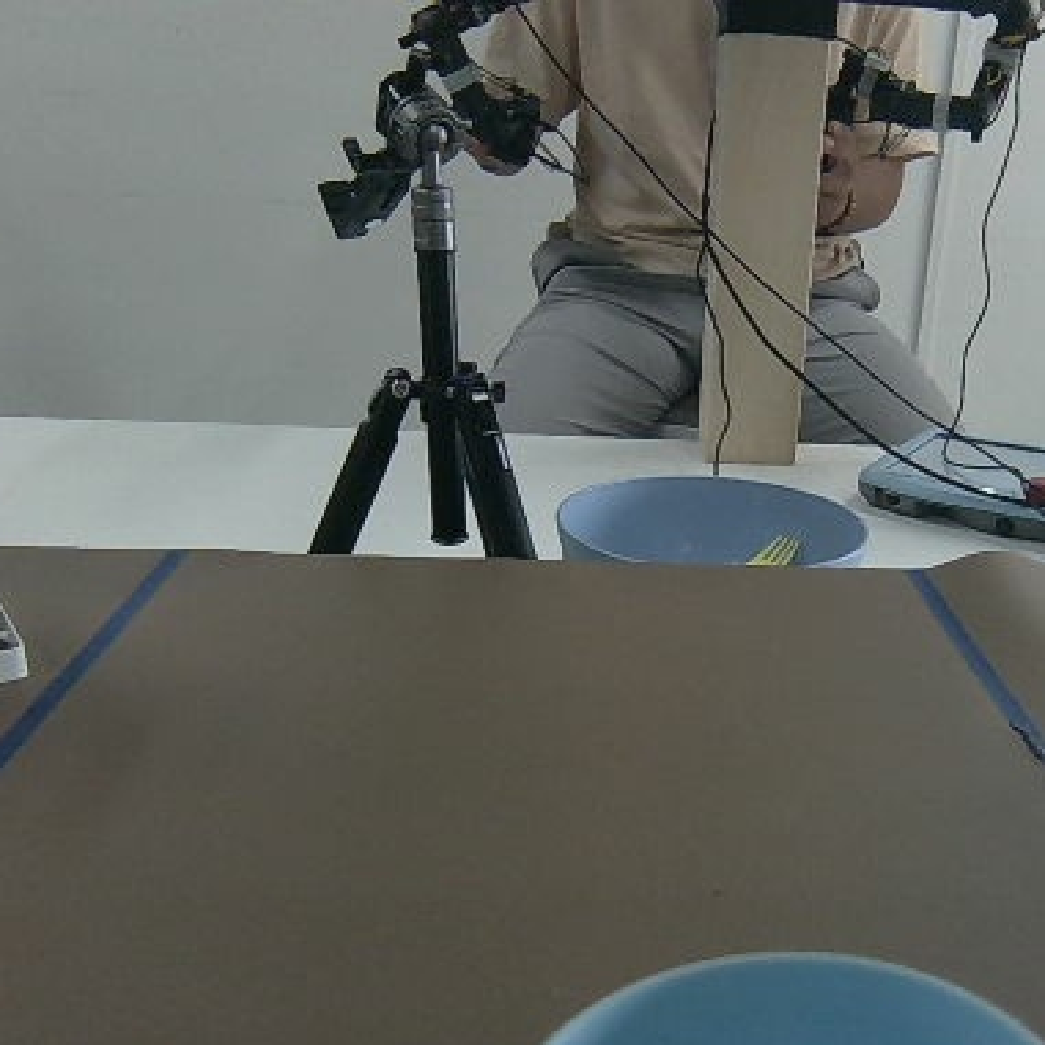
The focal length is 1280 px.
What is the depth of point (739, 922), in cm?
40.5
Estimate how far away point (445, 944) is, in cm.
38.6
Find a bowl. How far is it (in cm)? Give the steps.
Location: (656, 519)
Opposite edges: (558, 517), (862, 522)
Size in pixels = √((862 - 558)² + (522 - 517)²) = 304 px
Physical size ≈ 19.4 cm
Depth = focal length · physical size / size in pixels = 1280 · 19.4 / 304 = 81.7 cm
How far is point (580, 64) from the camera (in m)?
1.626
